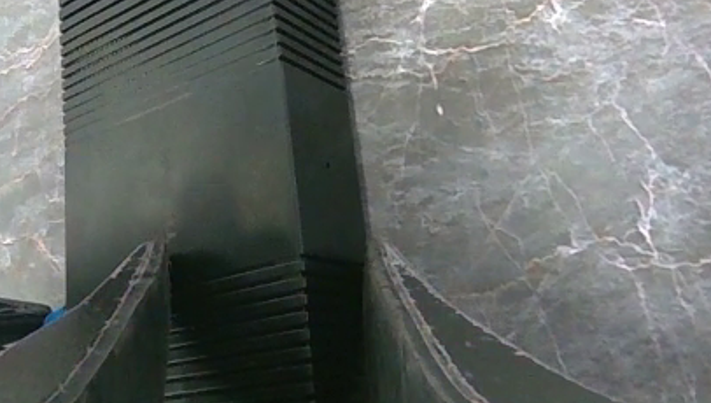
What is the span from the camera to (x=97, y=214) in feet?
0.540

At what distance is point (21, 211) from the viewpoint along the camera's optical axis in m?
0.223

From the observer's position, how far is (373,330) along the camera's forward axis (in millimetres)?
106

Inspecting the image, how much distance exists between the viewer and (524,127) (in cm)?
14.7

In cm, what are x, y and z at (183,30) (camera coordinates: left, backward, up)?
(3.8, -16.1, 3.7)

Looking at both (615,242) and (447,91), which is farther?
(447,91)

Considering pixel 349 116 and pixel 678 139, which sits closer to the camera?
pixel 678 139

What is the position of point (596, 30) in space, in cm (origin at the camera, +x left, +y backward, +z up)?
(-4.4, -14.3, 3.2)

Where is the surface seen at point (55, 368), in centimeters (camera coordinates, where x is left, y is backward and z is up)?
(3.4, -8.3, -1.9)

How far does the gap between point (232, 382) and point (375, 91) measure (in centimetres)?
6.8

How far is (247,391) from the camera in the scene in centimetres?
14.1

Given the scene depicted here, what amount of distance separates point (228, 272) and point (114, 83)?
56 millimetres

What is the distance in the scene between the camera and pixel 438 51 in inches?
6.26

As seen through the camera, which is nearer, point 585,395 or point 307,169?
point 585,395

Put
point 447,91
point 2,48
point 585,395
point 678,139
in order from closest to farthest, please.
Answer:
point 585,395, point 678,139, point 447,91, point 2,48

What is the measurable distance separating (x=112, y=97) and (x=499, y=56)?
0.280 feet

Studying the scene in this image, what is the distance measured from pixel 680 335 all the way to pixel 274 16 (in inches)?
3.65

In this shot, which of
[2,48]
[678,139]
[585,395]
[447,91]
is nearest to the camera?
[585,395]

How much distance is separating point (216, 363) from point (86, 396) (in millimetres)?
69

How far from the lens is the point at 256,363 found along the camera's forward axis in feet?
0.461

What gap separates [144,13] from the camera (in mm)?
167

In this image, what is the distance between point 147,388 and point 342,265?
57 mm

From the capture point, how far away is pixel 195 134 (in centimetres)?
15.5
